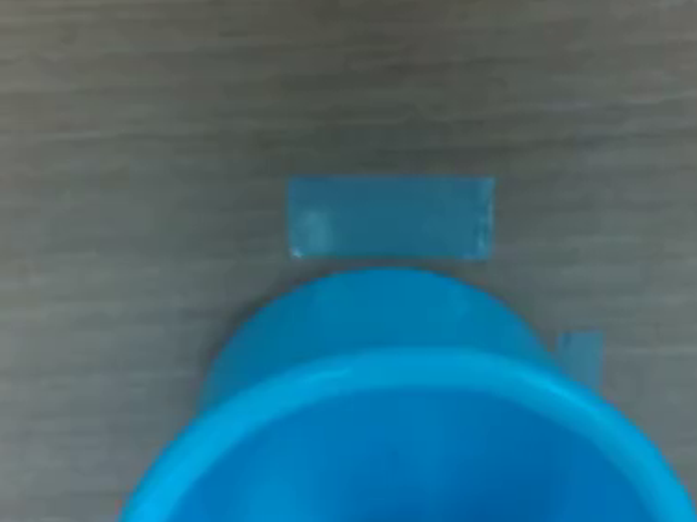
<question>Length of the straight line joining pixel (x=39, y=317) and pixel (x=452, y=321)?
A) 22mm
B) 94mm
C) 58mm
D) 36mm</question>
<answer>B) 94mm</answer>
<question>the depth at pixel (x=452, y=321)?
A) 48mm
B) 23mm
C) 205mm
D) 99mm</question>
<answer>C) 205mm</answer>
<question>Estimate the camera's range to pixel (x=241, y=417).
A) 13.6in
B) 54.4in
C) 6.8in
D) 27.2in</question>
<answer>C) 6.8in</answer>
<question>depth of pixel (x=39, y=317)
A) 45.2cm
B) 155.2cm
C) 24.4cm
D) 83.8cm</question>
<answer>C) 24.4cm</answer>
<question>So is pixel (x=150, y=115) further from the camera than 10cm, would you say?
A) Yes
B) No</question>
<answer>A) Yes</answer>
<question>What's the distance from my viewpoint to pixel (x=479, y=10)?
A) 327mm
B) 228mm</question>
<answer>B) 228mm</answer>
